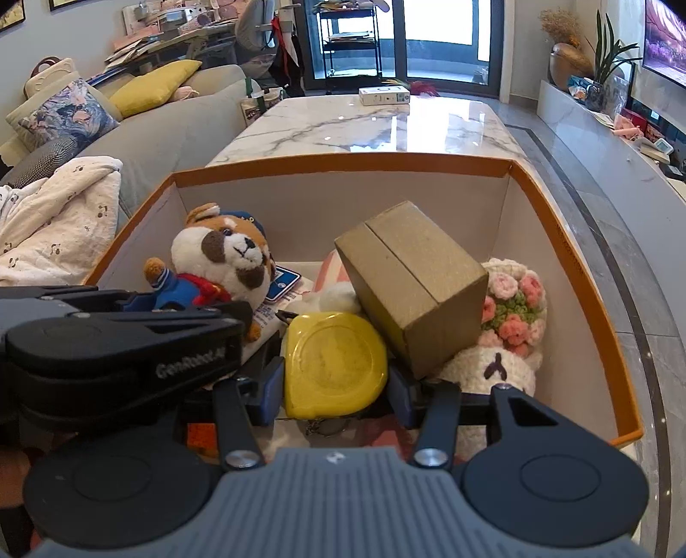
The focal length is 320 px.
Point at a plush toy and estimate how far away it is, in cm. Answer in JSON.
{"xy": [222, 260], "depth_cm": 16.8}
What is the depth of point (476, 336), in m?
0.14
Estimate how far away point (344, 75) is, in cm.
211.0
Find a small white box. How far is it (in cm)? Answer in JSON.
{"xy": [386, 93], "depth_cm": 65.6}
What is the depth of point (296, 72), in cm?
162.1
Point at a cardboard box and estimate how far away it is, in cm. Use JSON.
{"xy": [418, 285], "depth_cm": 11.4}
